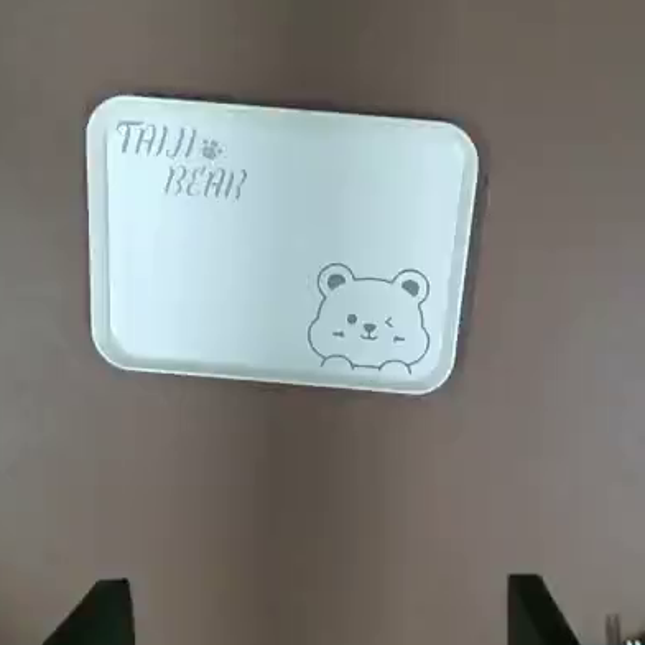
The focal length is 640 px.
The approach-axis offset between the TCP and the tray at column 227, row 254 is 38.7 cm.
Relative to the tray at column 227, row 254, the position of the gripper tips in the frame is lower.
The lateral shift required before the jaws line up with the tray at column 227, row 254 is 10.3 cm to the left.
